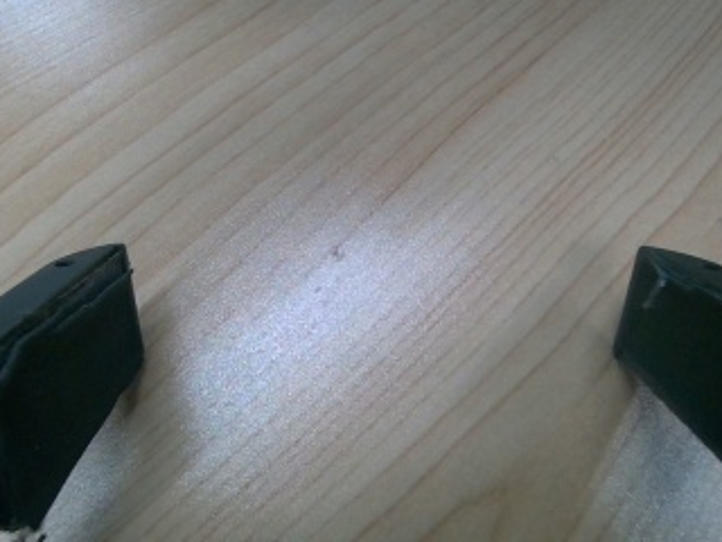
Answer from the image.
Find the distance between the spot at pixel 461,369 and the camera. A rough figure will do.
0.10 m

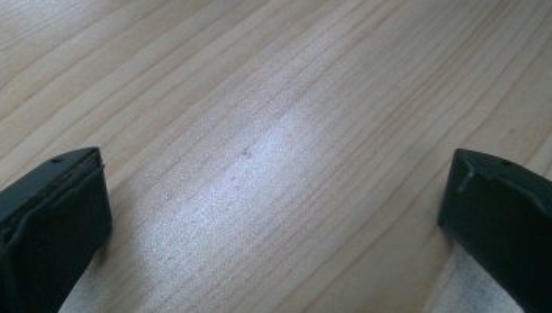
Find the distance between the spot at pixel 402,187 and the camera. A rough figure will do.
0.10 m

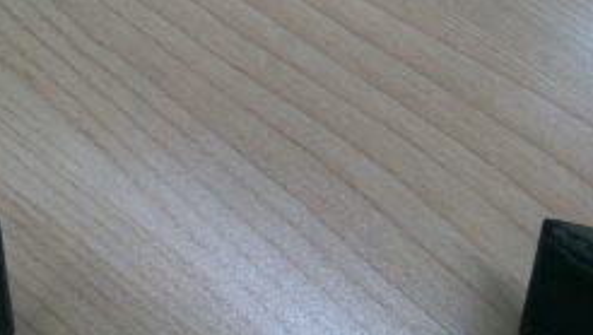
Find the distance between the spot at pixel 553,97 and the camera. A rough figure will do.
0.13 m

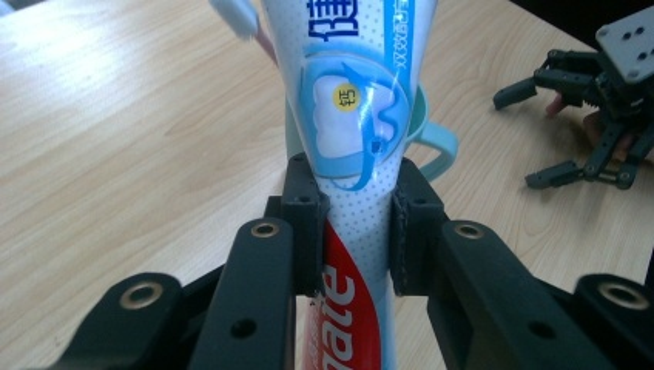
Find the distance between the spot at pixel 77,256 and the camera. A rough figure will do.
0.23 m

